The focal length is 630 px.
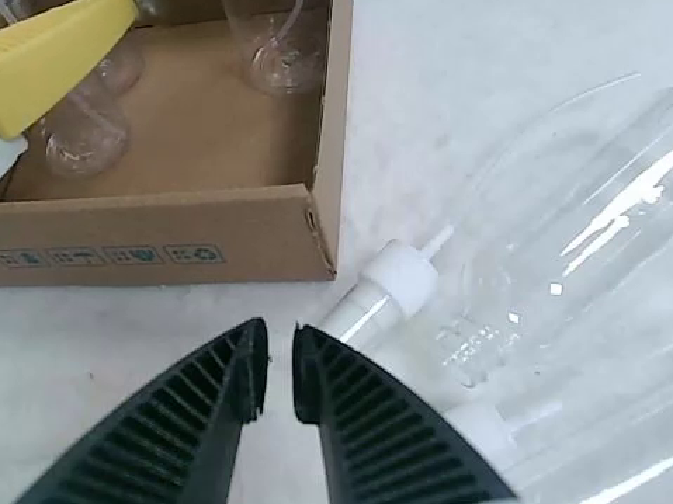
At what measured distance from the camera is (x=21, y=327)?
0.237 metres

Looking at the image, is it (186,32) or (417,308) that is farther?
(186,32)

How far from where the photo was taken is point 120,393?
218mm

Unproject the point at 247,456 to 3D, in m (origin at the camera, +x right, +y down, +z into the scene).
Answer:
(-0.028, 0.065, 0.201)

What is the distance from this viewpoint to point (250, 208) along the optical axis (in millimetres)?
183

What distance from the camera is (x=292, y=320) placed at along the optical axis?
223 mm

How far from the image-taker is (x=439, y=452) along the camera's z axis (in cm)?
9.6

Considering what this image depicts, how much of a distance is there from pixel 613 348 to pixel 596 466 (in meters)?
0.037

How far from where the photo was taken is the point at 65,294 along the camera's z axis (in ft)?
0.792

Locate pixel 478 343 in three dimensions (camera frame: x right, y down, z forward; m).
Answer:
(0.046, 0.030, 0.210)

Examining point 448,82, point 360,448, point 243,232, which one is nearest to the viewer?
point 360,448

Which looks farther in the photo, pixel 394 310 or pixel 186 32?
pixel 186 32

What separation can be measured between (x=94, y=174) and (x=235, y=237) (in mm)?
105

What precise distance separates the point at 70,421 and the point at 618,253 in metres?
0.195

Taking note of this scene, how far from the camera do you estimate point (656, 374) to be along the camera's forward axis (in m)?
0.199

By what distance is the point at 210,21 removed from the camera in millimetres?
305

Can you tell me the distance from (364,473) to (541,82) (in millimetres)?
215

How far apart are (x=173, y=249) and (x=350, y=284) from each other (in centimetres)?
6.4

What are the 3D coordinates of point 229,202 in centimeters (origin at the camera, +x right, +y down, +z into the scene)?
(-3.1, -1.4, 18.1)

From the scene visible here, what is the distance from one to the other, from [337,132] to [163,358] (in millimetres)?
104

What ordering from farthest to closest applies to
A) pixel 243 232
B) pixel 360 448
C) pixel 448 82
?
pixel 448 82 → pixel 243 232 → pixel 360 448

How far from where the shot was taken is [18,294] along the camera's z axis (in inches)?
9.60

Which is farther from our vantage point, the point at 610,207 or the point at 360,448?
the point at 610,207
